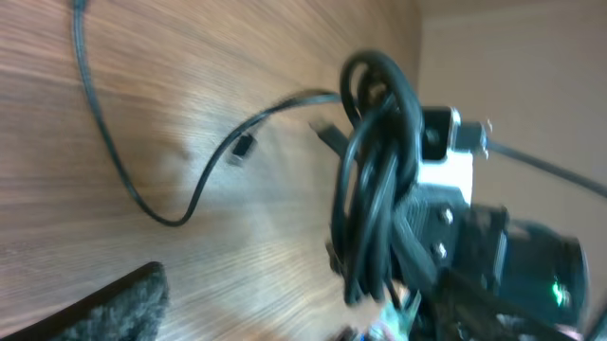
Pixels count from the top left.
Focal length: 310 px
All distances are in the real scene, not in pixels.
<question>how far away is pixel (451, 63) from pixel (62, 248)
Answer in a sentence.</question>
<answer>It comes to 92.2cm.</answer>
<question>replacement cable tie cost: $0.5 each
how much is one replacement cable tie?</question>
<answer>$0.5</answer>
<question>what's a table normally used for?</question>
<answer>putting or working on things</answer>
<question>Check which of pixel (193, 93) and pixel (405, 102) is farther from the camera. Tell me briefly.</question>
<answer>Farther: pixel (193, 93)</answer>
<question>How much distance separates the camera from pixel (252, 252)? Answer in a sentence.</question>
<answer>I'd say 31.6cm.</answer>
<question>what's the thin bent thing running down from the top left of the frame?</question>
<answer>a cable</answer>
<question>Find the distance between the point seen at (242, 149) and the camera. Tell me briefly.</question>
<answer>About 28.8cm from the camera.</answer>
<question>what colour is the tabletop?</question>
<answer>The tabletop is brown.</answer>
